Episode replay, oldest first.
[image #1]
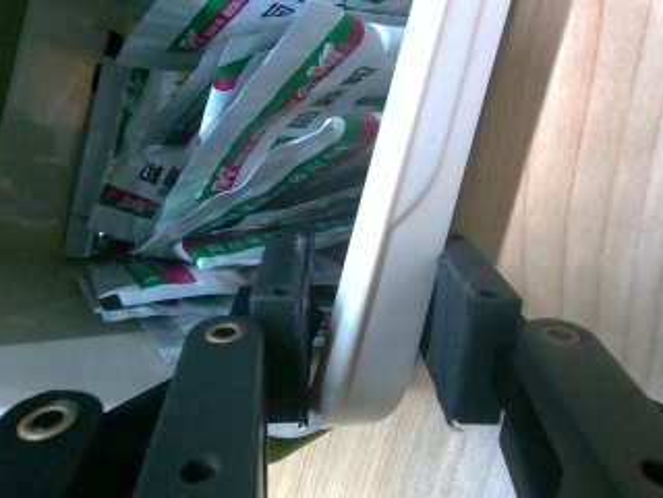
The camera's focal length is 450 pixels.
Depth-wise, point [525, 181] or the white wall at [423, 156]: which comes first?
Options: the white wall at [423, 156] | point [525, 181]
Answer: the white wall at [423, 156]
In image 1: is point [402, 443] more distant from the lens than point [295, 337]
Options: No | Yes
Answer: Yes
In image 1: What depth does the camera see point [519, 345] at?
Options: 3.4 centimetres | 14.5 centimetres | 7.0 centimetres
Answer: 7.0 centimetres
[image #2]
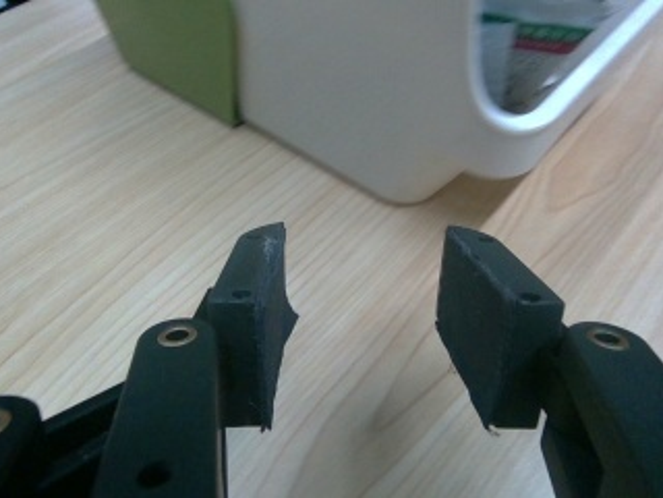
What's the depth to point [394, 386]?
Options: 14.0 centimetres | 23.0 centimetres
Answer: 14.0 centimetres
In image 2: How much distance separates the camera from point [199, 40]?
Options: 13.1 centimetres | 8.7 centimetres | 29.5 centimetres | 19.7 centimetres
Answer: 19.7 centimetres
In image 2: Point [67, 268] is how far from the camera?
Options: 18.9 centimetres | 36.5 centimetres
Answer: 18.9 centimetres
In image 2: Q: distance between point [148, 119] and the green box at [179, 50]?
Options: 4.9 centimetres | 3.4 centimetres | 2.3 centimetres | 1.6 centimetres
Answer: 4.9 centimetres
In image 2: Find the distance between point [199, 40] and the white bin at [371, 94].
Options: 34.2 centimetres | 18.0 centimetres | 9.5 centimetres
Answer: 9.5 centimetres
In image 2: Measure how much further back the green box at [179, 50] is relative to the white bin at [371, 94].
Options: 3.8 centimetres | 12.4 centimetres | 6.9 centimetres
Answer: 6.9 centimetres
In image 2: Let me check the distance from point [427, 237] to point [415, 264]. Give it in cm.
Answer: 1.4 centimetres
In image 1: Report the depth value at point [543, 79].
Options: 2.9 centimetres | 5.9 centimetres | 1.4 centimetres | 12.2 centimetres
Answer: 12.2 centimetres
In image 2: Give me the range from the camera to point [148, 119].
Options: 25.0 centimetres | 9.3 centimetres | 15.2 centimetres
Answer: 25.0 centimetres
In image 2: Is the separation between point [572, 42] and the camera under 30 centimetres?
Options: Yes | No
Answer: Yes
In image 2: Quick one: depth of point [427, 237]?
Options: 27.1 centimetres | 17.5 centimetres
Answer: 17.5 centimetres
